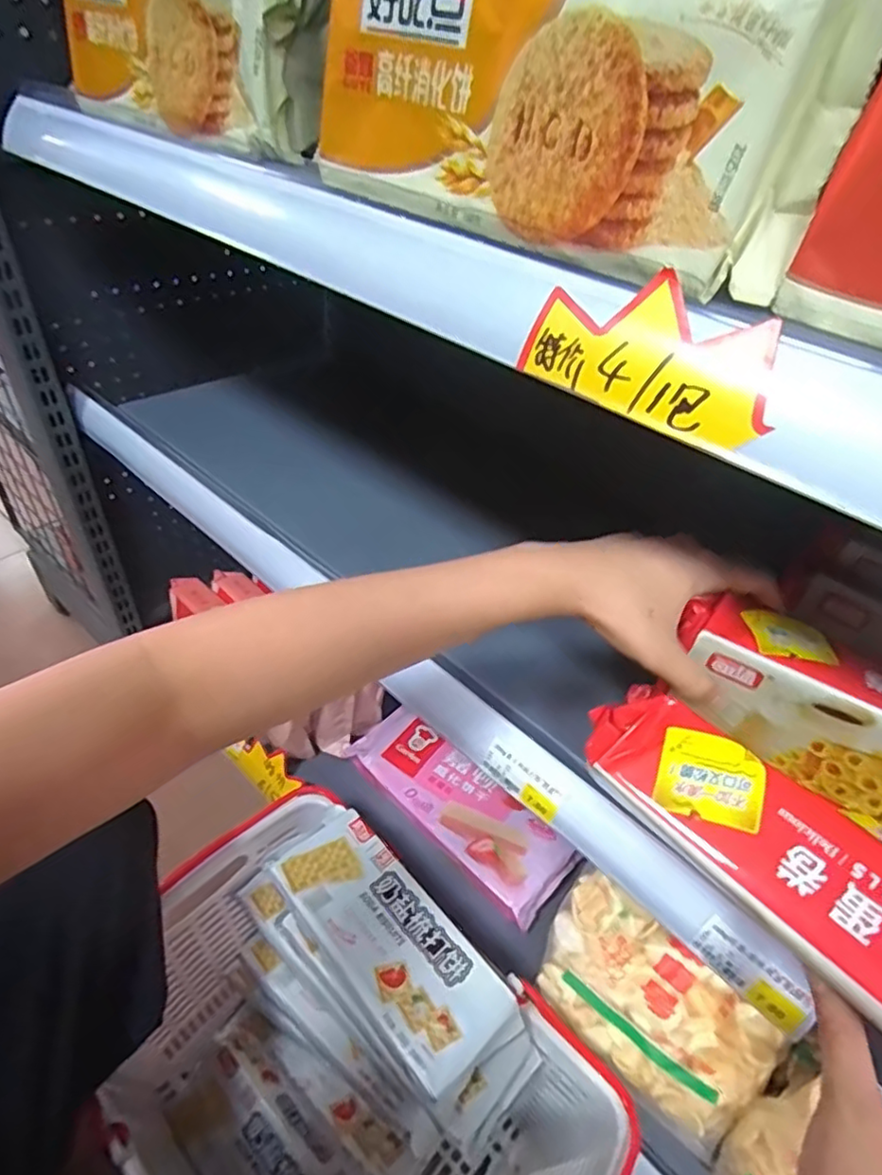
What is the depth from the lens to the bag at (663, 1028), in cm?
59.0
